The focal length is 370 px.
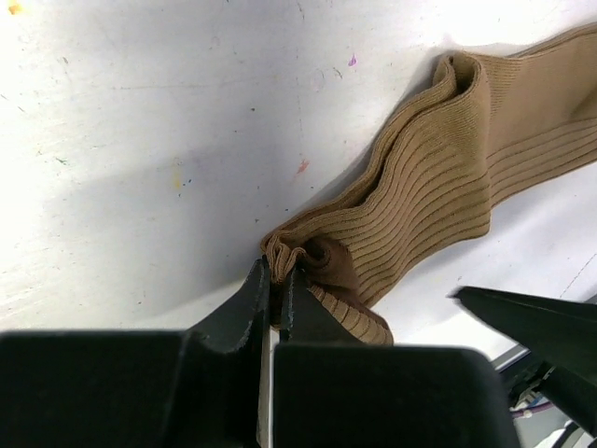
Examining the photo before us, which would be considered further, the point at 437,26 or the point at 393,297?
the point at 393,297

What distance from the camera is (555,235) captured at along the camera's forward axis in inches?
10.58

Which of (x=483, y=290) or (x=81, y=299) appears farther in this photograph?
(x=483, y=290)

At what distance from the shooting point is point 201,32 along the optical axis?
0.341 feet

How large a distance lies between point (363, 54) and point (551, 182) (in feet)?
0.571

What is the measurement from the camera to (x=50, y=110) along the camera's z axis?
3.80 inches

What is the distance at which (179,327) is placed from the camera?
151mm

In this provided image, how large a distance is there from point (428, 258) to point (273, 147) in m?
0.122

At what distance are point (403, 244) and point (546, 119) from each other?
0.102 meters

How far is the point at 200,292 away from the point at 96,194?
2.20 inches

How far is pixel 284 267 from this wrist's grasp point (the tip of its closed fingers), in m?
0.013

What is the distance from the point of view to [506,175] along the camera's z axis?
0.195 m

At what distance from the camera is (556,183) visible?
0.234 meters

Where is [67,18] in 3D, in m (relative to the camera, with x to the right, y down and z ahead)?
(-0.057, -0.052, 0.089)

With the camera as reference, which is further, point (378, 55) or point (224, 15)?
point (378, 55)

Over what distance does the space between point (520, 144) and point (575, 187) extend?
0.309 feet

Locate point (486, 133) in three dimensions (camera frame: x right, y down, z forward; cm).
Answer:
(8.2, -4.0, 15.7)

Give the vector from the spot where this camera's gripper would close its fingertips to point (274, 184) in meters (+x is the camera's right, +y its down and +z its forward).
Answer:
(-0.003, -0.034, -0.010)

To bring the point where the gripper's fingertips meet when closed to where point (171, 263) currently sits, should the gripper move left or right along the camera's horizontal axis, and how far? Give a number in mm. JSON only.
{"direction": "left", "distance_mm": 41}

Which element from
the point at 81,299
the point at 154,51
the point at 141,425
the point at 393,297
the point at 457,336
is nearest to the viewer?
the point at 141,425

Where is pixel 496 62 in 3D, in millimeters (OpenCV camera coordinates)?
(84, -69, 152)

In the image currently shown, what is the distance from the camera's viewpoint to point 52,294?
12.0 cm

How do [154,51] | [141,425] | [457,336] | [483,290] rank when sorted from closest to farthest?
[141,425] < [154,51] < [483,290] < [457,336]

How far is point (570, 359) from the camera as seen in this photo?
5.88 inches

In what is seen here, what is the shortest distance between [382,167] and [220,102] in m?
0.074

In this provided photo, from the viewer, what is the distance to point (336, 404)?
0.030m

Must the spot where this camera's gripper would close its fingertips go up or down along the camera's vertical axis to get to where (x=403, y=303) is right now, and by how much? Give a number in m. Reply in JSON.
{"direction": "down", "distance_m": 0.029}
